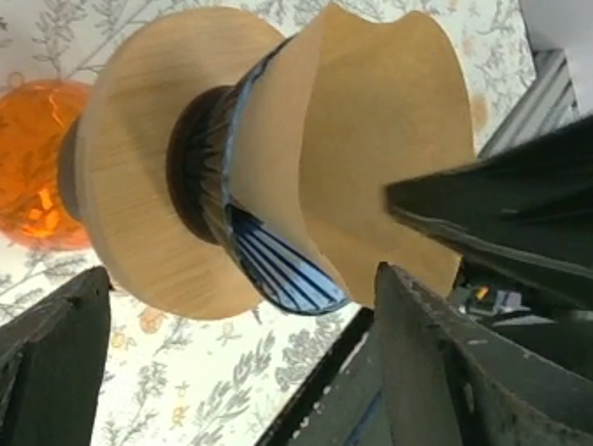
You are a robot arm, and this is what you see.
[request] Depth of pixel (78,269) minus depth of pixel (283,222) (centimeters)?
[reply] 19.3 cm
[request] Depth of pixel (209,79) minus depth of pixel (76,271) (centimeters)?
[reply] -12.6 cm
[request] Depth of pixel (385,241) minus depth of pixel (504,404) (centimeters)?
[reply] 15.8 cm
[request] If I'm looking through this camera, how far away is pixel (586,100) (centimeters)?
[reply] 86.4 cm
